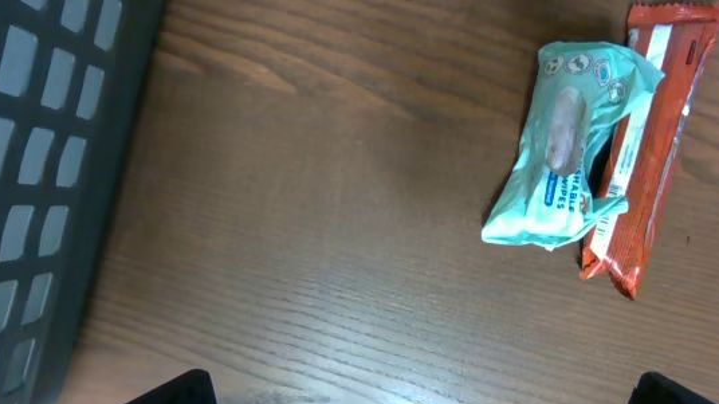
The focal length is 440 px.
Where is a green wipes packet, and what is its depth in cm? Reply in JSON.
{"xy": [598, 79], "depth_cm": 22.3}
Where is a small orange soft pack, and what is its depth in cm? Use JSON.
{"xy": [674, 28], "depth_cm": 23.3}
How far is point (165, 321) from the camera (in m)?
0.274
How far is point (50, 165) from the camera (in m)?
0.203
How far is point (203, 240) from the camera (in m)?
0.271
